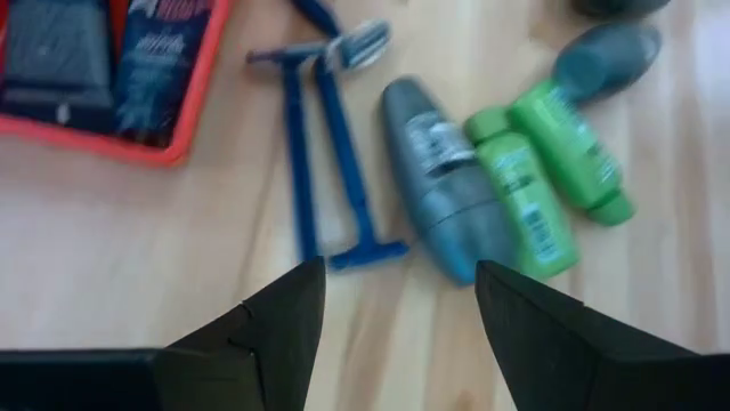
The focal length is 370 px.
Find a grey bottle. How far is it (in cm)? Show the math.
Position in the image: (457, 212)
Edges: (403, 200), (477, 161)
Size in pixels = √((477 - 403)² + (200 - 161)²) = 84 px
Actual size ≈ 4.1 cm
Distance = focal length · actual size / size in pixels = 370 · 4.1 / 84 = 18.1 cm
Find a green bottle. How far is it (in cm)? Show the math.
Position in the image: (505, 152)
Edges: (490, 109), (555, 274)
Size in pixels = √((555 - 490)² + (274 - 109)²) = 177 px
Actual size ≈ 10.0 cm
Distance = focal length · actual size / size in pixels = 370 · 10.0 / 177 = 20.9 cm
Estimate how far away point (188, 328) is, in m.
0.163
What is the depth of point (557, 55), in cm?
26.0
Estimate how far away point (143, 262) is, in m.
0.163
